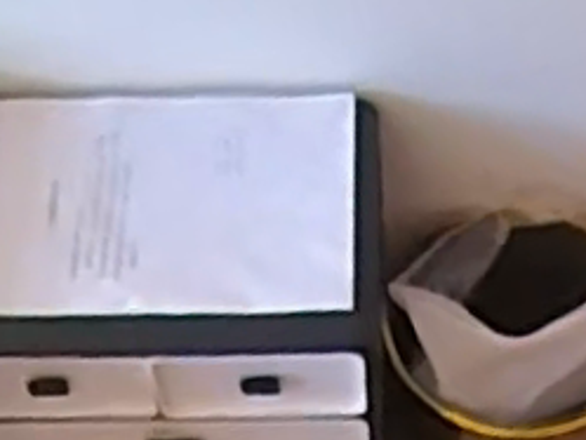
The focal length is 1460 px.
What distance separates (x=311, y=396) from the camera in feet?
3.685

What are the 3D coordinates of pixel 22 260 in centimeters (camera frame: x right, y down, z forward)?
(-19.9, 3.0, 111.0)

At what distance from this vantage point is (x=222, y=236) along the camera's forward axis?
1118mm

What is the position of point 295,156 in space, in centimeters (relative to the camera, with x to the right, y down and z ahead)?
(0.2, -4.9, 114.3)

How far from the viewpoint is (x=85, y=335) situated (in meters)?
1.090

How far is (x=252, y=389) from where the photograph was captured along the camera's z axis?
111.2 centimetres

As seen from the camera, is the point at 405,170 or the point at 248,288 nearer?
the point at 248,288

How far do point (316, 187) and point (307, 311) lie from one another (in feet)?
0.347

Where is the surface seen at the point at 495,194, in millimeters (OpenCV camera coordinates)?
(179, -23, 1288)

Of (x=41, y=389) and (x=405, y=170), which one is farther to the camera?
(x=405, y=170)

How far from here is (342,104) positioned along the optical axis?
3.802ft

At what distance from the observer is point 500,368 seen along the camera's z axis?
1.176 m

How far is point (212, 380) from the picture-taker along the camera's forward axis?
43.52 inches

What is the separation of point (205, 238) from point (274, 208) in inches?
2.23

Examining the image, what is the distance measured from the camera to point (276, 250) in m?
1.105

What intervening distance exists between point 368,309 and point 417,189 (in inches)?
8.65

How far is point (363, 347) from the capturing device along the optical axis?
1071 millimetres

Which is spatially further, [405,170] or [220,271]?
[405,170]

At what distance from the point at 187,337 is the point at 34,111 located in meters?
0.235

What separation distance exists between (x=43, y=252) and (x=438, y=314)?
31.5 centimetres

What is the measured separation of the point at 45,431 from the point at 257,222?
0.242 m
